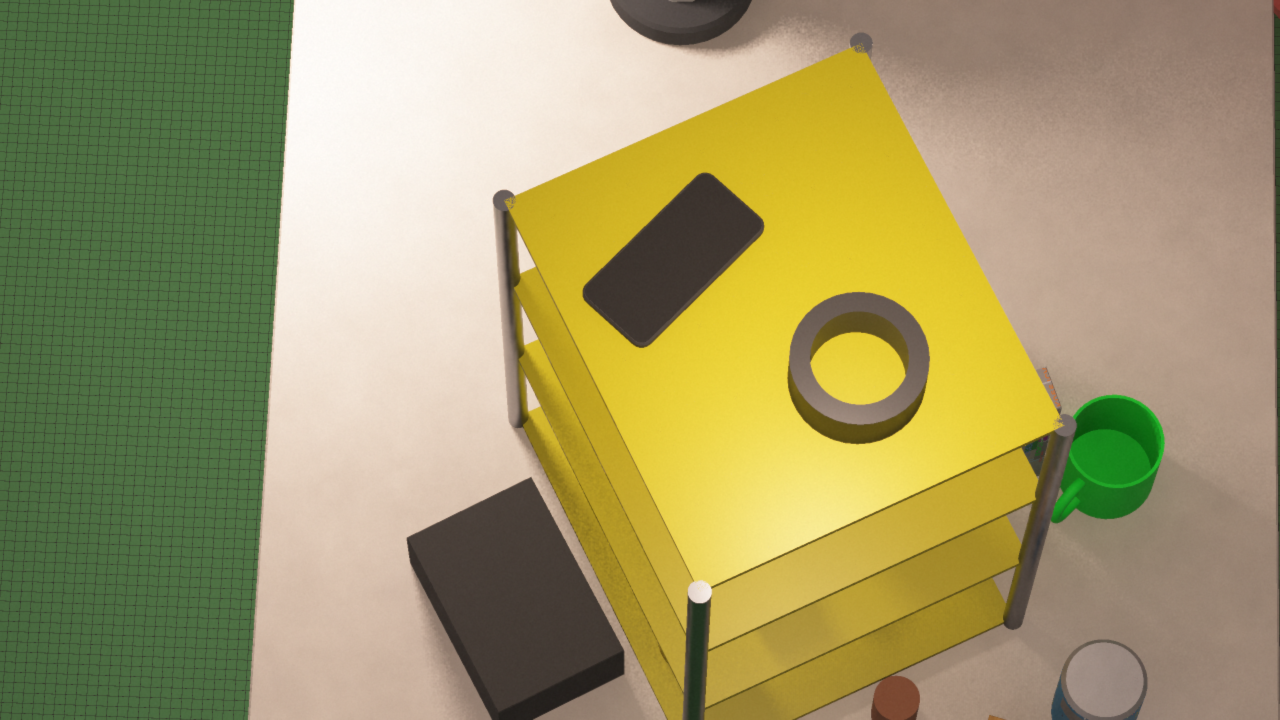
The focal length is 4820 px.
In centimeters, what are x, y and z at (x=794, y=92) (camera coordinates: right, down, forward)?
(12.3, -21.2, 382.7)

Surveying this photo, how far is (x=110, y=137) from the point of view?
516.7cm

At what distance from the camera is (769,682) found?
4214 millimetres

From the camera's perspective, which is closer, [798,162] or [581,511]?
[798,162]

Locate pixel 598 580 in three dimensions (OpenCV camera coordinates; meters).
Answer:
(-0.037, 0.194, 4.250)

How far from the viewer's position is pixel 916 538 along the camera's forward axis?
12.759ft

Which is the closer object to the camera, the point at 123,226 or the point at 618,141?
the point at 618,141

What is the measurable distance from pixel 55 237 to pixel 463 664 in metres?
1.095

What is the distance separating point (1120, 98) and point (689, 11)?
1.318 ft

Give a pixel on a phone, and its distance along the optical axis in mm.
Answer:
(673, 260), 3771 mm

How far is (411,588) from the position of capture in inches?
167.27

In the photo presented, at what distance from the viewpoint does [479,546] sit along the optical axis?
13.720 feet

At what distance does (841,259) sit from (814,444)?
15.5 centimetres

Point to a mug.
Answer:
[1110, 459]

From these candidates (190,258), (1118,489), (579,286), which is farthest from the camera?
(190,258)

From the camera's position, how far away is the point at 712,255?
377.2 cm

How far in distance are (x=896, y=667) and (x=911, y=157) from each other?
59.3cm

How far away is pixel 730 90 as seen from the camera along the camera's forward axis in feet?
14.459

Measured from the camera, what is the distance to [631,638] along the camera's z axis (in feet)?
13.867
